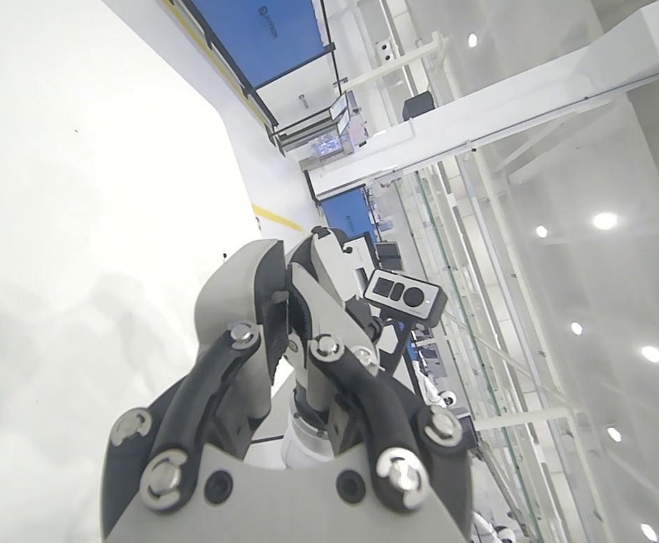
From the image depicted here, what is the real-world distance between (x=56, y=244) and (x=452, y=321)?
5.42 meters

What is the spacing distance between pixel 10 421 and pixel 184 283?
0.722ft

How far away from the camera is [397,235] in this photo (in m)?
5.05

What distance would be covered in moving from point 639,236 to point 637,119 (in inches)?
35.76

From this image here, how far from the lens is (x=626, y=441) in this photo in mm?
3558

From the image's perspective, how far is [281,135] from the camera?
3456 millimetres

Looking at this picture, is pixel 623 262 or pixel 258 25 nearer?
pixel 258 25

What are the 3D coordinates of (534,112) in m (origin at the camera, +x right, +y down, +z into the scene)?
(1.588, -1.247, 2.662)

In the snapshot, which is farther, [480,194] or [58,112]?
[480,194]

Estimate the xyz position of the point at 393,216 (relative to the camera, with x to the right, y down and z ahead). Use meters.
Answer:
(0.961, -0.833, 4.989)

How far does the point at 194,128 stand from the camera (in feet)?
1.66

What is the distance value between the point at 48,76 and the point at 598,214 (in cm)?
393.8

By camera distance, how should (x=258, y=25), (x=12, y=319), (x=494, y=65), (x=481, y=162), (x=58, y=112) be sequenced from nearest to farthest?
(x=12, y=319)
(x=58, y=112)
(x=258, y=25)
(x=494, y=65)
(x=481, y=162)

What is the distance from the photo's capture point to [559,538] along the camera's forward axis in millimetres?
4682

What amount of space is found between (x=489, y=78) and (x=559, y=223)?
5.804 feet

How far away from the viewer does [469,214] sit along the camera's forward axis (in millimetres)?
4881

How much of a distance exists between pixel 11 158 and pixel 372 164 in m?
3.52

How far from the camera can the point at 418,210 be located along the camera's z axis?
16.377ft

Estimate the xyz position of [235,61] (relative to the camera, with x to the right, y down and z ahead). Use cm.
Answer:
(-69.4, -156.5, 222.5)

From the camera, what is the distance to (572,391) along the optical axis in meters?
4.24

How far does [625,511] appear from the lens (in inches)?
149.88

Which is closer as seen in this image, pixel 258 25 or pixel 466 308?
pixel 258 25

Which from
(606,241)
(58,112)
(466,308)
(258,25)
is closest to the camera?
(58,112)
